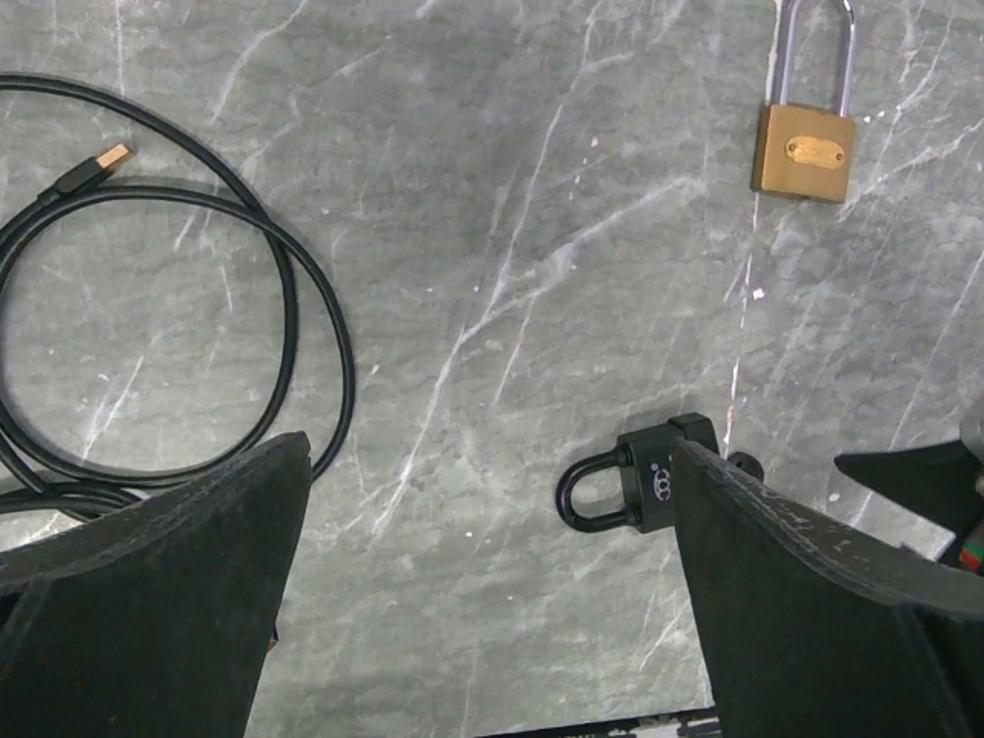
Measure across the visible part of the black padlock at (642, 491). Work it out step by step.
True size ≈ 5.3 cm
Edges: (624, 434), (655, 529)
Size in the image = √((655 - 624)² + (529 - 434)²) = 100 px
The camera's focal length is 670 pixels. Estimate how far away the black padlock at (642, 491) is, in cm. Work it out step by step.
Distance = focal length · true size / size in the image = 670 · 5.3 / 100 = 35.5 cm
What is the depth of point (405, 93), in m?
0.304
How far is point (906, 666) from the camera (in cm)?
6.0
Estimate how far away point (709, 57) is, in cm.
34.7
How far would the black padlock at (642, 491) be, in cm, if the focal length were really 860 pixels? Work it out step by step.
Distance = focal length · true size / size in the image = 860 · 5.3 / 100 = 45.6 cm
